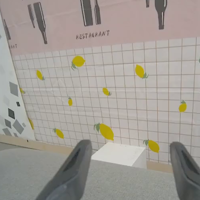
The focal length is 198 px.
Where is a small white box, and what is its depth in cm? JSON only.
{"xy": [119, 153], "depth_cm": 92.8}
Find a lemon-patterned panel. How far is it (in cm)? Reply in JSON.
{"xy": [147, 97], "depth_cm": 85.4}
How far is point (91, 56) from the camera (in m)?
0.896
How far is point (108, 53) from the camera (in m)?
0.856
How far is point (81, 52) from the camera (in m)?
0.909
